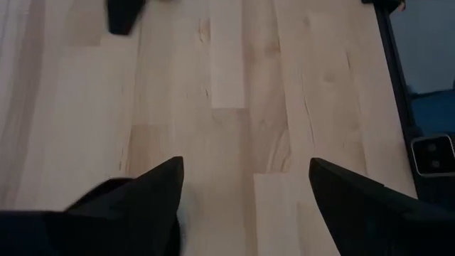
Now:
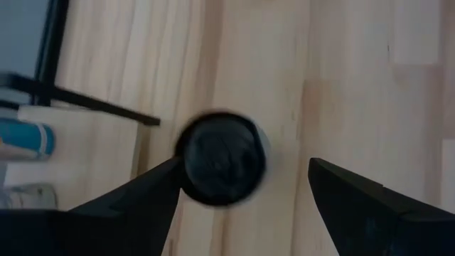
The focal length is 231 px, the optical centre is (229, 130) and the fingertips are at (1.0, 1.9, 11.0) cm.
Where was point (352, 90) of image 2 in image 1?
[177, 133]
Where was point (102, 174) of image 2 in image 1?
out of view
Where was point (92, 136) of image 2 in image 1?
out of view
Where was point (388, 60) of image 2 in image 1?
[207, 104]
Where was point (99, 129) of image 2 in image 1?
out of view
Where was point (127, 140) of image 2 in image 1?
out of view
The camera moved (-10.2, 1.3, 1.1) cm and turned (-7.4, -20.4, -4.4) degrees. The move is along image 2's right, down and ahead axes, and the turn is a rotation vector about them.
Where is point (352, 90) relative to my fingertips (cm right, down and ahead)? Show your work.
Match in image 1: (177, 133)
Lens distortion: small
Corrected for the turn = (177, 133) rotated by (7.4, 20.4, 4.4) degrees = (261, 102)
Shift in x = 261 - 352 = -91 px
Pixels from centre = 261 - 229 = 32 px
Depth = (focal length * move right - pixels from centre * move ahead) / shift = (231 * (-10.2) - 32 * 1.1) / (-91) = (-2356.2 - 35.2) / (-91) = -2391.4 / (-91) = 26.3 cm
Right of the camera: about 14.2 cm
Down from the camera: about -4.6 cm
From the fingertips = (right, down, depth) - fingertips = (14.2, -4.6, 26.3) - (1.0, 1.9, 11.0) = (13.2, -6.5, 15.3) cm
Between the fingers? no
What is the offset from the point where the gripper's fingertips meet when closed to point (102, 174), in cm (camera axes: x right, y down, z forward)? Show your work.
Match in image 1: out of view, so can't triangulate
Depth by eye: about 27.5 cm
Right of the camera = (x - centre x) * depth / focal length = (102 - 229) * 27.5 / 231 = -15.1 cm
Down from the camera = (y - centre y) * depth / focal length = (174 - 130) * 27.5 / 231 = 5.2 cm
From the fingertips = (right, down, depth) - fingertips = (-15.1, 5.2, 27.5) - (1.0, 1.9, 11.0) = (-16.1, 3.3, 16.5) cm
Between the fingers? no
